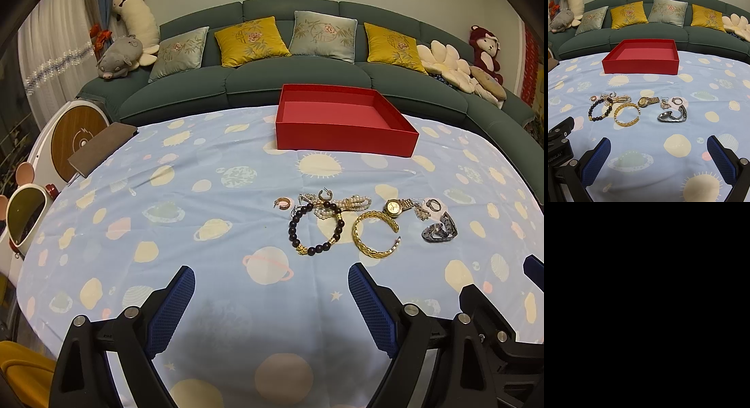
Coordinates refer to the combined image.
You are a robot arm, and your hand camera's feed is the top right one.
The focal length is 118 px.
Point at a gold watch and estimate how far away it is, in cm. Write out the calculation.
Position in the image: (647, 100)
Endpoints: (637, 103), (658, 97)
Apparent size = sqrt((658 - 637)**2 + (103 - 97)**2) = 22 px
Real size ~ 4.9 cm
Distance = focal length * real size / apparent size = 118 * 4.9 / 22 = 26.3 cm
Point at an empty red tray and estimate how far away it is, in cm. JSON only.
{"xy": [641, 65], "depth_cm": 33.5}
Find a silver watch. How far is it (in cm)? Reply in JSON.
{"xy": [673, 114], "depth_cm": 24.6}
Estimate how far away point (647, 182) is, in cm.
14.9
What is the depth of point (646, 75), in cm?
34.9
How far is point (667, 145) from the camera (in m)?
0.195
